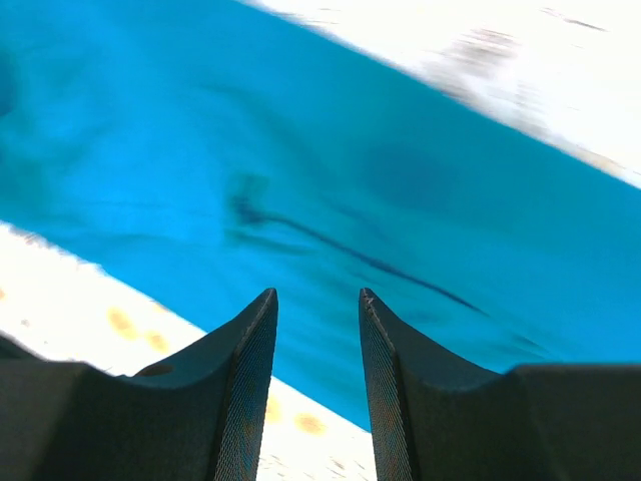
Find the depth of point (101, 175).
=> Its depth is about 27.3 cm.
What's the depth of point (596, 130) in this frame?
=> Depth: 16.3 cm.
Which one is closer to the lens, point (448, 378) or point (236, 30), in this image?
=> Point (448, 378) is closer.
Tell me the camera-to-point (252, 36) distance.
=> Approximately 19.8 cm.
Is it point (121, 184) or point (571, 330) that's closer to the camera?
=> Point (571, 330), it seems.
